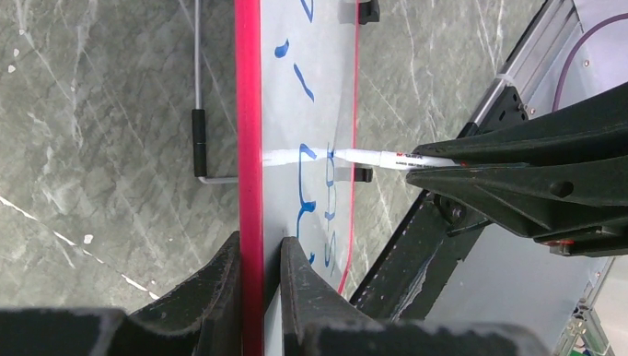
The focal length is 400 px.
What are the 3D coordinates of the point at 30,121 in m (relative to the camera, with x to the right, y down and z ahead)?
(-0.185, -0.037, 0.246)

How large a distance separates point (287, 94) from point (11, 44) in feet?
0.69

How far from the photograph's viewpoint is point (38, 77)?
0.25 metres

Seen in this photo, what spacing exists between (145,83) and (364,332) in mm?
295

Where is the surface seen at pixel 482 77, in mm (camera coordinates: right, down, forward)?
(213, -127, 526)

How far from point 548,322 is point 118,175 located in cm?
75.7

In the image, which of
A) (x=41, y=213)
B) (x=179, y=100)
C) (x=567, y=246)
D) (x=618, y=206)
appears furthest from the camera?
(x=179, y=100)

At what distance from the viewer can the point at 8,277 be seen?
0.25 metres

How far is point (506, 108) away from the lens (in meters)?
0.55

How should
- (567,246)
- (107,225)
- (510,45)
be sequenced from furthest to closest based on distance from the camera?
(510,45) > (107,225) > (567,246)

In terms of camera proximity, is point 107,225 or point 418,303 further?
point 418,303

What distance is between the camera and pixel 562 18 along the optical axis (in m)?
0.62

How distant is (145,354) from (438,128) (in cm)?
48.1

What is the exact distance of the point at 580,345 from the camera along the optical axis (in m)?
0.81

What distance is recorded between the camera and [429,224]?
19.34 inches

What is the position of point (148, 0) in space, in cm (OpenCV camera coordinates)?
(-11.9, -12.7, 28.1)

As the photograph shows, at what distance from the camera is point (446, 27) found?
47.2 cm

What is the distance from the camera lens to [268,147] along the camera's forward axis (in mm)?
120

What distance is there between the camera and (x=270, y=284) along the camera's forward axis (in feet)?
0.40

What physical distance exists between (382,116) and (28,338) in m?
0.42

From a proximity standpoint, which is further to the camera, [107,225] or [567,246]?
[107,225]

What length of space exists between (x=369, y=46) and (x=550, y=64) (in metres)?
0.35

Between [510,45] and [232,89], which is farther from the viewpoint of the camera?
[510,45]
